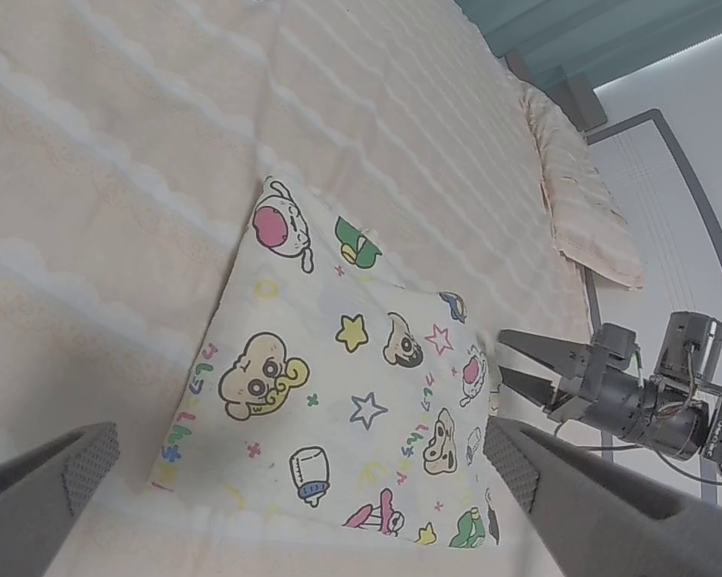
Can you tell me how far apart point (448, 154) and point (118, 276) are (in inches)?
19.09

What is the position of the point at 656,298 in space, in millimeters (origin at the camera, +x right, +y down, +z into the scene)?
(874, 52, 1037)

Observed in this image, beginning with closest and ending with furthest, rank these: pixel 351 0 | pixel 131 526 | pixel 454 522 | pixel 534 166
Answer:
pixel 131 526 < pixel 454 522 < pixel 351 0 < pixel 534 166

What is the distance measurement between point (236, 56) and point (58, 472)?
29.9 centimetres

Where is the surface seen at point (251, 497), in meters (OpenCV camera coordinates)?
(-0.054, 0.111, 0.190)

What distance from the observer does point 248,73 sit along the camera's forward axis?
0.269m

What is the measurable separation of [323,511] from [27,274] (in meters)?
0.200

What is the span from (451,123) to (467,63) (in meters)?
0.377

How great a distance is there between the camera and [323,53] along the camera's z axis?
360 mm

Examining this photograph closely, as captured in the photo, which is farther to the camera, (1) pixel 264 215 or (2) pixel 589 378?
(2) pixel 589 378

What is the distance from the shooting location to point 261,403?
19.3cm

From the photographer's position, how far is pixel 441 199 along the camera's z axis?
1.572 ft

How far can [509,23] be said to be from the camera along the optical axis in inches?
53.65

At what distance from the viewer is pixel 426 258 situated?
0.413 m

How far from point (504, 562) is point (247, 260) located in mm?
474

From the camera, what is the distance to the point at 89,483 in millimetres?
78

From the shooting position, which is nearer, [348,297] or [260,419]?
[260,419]

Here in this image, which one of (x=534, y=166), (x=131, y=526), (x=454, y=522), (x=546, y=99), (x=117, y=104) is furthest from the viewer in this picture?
(x=546, y=99)

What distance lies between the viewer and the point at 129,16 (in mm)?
196

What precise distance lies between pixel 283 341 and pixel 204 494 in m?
0.090

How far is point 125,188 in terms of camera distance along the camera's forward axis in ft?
0.593

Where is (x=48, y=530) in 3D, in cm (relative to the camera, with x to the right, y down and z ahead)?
(-6.2, 5.3, 6.0)
